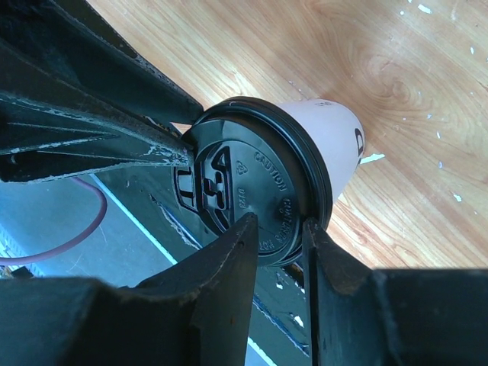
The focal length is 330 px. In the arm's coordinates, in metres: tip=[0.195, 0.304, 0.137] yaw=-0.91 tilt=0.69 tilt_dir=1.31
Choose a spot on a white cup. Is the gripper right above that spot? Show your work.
White cup: at (325, 118)
Where the gripper would land: (279, 220)
Error right in the image ~ -0.002 m
Error up in the image ~ 0.037 m
Image right, in the arm's axes = (cos(yaw), sin(yaw)) = (cos(-0.91), sin(-0.91)) = (0.614, -0.790)
Image up, in the arm's axes = (-sin(yaw), cos(yaw)) = (0.790, 0.614)
Move = error right * image right + error up * image up = -0.002 * (0.614, -0.790) + 0.037 * (0.790, 0.614) = (0.028, 0.024) m
Target = tip + move = (0.195, 0.304) + (0.028, 0.024) = (0.223, 0.328) m
Length of the move = sqrt(0.028**2 + 0.024**2) = 0.037 m
Lined up (within 0.02 m)? 0.037 >= 0.02, so no
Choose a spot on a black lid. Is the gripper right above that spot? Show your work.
Black lid: at (256, 173)
Where the gripper would land: (279, 220)
Error right in the image ~ -0.012 m
Error up in the image ~ 0.021 m
Image right, in the arm's axes = (cos(yaw), sin(yaw)) = (cos(-0.91), sin(-0.91)) = (0.614, -0.790)
Image up, in the arm's axes = (-sin(yaw), cos(yaw)) = (0.790, 0.614)
Move = error right * image right + error up * image up = -0.012 * (0.614, -0.790) + 0.021 * (0.790, 0.614) = (0.009, 0.022) m
Target = tip + move = (0.195, 0.304) + (0.009, 0.022) = (0.204, 0.326) m
Length of the move = sqrt(0.009**2 + 0.022**2) = 0.024 m
Lined up (within 0.02 m)? 0.024 >= 0.02, so no
